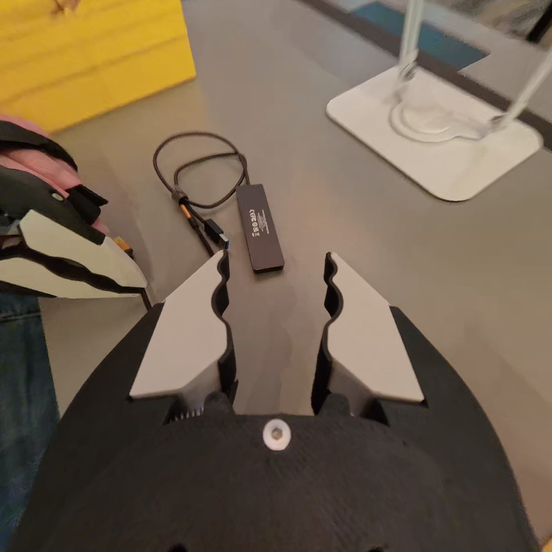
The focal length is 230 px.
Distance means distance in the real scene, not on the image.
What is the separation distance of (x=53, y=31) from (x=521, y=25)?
280.5cm

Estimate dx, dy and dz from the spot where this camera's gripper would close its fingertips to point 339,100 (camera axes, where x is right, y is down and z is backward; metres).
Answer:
(0.090, -0.235, -0.177)

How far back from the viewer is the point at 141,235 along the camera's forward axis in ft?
0.848

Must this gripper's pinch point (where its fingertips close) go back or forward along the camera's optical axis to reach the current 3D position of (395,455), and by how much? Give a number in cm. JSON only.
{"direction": "back", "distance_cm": 10.6}

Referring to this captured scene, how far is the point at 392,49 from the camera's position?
14.93 inches

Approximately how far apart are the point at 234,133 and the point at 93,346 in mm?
303

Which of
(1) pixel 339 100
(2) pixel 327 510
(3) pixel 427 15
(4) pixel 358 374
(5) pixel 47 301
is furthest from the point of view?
(3) pixel 427 15

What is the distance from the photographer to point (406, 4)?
43.8cm

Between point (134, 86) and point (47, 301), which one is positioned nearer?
point (47, 301)

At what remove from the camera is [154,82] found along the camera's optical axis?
35.4 cm

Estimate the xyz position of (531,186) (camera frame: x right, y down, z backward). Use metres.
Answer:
(0.281, -0.098, -0.255)

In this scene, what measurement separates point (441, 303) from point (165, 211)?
303 millimetres

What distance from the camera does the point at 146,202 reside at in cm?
27.8

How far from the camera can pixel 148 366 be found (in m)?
0.068

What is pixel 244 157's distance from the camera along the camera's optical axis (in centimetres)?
28.8

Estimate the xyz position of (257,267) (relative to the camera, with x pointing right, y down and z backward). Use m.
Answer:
(-0.017, -0.008, -0.221)

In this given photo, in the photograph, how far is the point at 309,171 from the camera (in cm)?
28.4

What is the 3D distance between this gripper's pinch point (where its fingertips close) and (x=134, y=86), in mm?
392

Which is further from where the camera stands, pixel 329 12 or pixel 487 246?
pixel 329 12

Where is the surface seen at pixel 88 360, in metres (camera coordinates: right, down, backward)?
(-0.168, 0.075, -0.207)

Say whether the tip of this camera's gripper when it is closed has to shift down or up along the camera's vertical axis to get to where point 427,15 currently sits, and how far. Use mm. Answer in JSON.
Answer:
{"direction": "up", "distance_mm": 451}

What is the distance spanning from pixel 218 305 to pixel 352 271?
2.55 inches

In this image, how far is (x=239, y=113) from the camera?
1.101 ft

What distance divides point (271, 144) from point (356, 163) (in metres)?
0.113

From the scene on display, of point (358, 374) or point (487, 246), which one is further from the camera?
point (487, 246)

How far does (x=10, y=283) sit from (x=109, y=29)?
333 millimetres

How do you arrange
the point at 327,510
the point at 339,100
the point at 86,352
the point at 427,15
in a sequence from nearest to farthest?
the point at 327,510 < the point at 86,352 < the point at 339,100 < the point at 427,15
